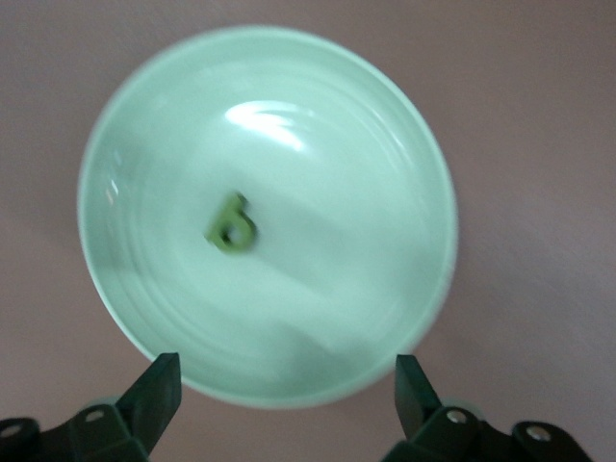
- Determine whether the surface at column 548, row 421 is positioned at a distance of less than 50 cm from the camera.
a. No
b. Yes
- b
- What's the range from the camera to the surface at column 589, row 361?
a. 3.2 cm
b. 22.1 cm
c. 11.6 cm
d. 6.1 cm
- b
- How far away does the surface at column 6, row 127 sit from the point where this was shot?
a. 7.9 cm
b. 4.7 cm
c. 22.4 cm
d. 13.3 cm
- c
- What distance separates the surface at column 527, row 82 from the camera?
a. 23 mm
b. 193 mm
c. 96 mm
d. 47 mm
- b
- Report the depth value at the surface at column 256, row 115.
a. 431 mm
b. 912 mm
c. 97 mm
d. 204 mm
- d
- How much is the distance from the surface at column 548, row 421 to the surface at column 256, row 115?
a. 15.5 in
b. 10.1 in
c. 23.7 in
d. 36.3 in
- b
